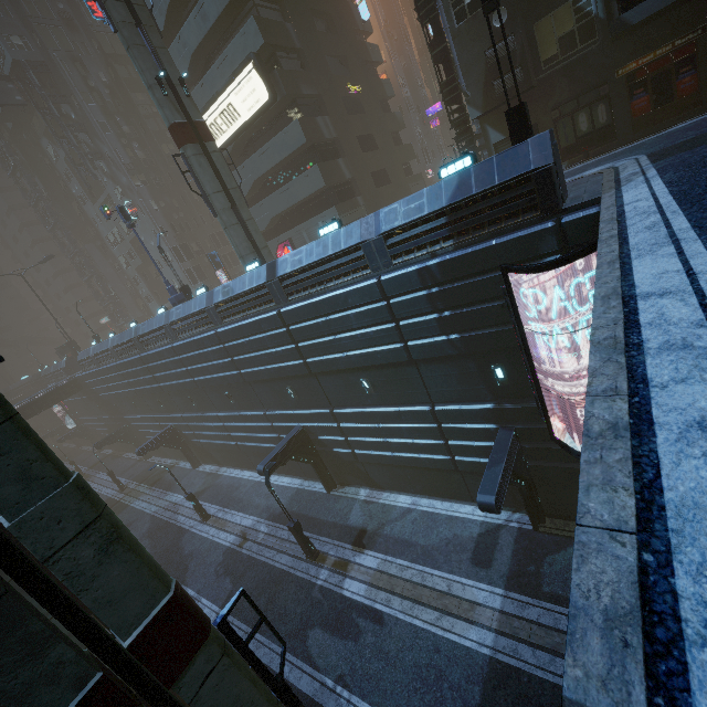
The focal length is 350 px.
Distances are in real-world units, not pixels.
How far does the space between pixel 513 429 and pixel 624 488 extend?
12298mm

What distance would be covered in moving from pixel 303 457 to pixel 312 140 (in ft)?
70.6

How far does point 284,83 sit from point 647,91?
66.4 ft

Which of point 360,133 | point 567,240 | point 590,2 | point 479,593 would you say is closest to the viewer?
point 567,240

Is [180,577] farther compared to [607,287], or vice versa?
[180,577]

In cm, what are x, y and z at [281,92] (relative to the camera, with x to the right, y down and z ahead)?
(-481, -1738, 2352)

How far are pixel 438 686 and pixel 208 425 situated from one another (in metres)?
22.9

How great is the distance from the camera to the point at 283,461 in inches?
778

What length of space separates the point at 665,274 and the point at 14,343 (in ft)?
330

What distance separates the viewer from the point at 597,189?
32.7ft

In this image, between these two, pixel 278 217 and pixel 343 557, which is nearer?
pixel 343 557

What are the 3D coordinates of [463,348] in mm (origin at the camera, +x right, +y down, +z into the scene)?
(4011, -181, 12898)

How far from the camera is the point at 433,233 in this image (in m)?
11.8

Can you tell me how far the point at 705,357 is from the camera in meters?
2.76

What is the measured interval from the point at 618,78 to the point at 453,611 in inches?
944

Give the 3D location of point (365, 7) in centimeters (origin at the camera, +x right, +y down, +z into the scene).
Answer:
(102, -3048, 3111)

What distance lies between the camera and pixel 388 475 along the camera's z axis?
19.7 metres

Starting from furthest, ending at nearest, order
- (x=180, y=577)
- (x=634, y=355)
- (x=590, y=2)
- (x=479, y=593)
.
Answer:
(x=180, y=577) > (x=590, y=2) > (x=479, y=593) > (x=634, y=355)

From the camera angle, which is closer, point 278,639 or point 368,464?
point 278,639

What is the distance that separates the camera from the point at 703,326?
10.1 ft

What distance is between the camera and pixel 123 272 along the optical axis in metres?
52.2

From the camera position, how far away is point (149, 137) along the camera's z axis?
43875 millimetres

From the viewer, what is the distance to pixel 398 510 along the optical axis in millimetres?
18812
